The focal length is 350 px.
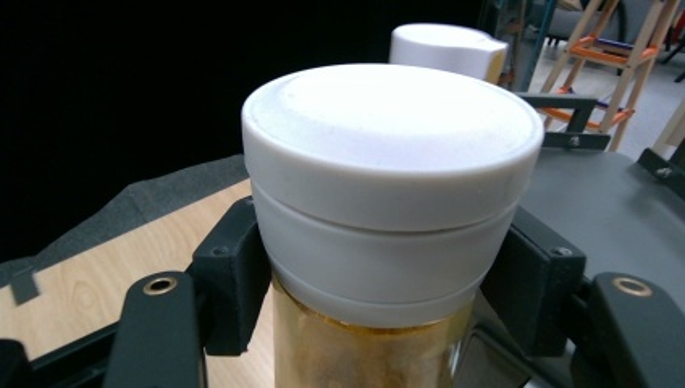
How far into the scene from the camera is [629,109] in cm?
159.1

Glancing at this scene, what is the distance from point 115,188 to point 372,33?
1.072m

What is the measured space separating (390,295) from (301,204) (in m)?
0.023

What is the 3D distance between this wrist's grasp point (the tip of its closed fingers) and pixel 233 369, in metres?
0.260

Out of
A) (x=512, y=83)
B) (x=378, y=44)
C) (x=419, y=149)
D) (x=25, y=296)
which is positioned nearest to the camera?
(x=419, y=149)

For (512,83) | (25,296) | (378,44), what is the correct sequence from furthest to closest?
1. (512,83)
2. (378,44)
3. (25,296)

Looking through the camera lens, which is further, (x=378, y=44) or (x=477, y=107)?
(x=378, y=44)

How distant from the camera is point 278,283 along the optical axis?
0.076m

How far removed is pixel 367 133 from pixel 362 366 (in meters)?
0.048

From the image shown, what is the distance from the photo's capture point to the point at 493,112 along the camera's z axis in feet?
0.225

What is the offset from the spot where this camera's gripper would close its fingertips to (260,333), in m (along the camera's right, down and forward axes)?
(-0.085, 0.122, 0.218)

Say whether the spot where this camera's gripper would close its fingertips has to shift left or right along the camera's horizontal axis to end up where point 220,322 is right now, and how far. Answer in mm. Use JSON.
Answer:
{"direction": "left", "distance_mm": 34}

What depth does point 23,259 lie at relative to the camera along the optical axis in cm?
107.5

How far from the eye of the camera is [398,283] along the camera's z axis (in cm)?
6.0

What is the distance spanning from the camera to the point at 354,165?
50 millimetres

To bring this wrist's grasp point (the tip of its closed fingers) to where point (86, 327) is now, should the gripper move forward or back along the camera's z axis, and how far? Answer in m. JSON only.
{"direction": "forward", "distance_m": 0.223}

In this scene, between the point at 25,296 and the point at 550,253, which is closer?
the point at 550,253

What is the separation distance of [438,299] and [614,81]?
3135 mm

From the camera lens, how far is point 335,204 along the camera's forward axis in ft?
0.174

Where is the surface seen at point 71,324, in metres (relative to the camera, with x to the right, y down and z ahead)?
(-0.261, 0.125, 0.337)

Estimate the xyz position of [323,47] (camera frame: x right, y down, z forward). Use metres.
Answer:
(-0.063, -0.540, 1.282)

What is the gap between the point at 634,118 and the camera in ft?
7.257

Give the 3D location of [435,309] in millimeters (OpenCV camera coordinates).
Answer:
(18, 22, 67)

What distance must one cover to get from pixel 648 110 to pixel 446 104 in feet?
10.127

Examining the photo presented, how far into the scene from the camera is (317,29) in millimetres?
1229

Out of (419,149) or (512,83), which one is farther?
(512,83)

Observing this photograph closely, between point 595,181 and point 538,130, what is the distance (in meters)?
0.316
